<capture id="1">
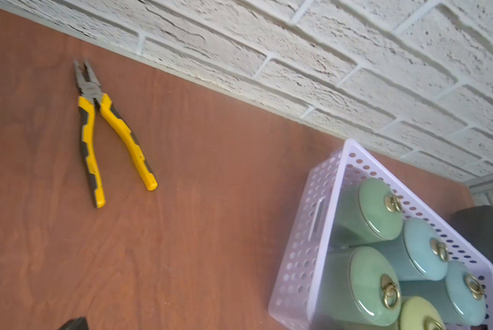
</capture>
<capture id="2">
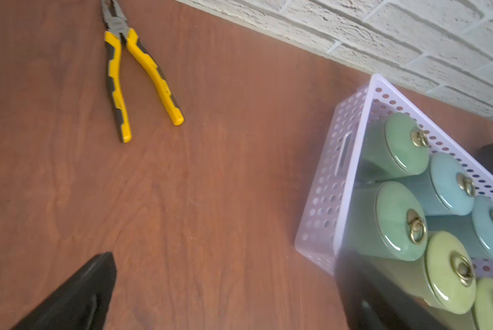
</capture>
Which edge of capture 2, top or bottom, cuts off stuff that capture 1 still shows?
top
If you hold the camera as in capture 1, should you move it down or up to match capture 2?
down
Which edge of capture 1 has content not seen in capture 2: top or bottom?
top
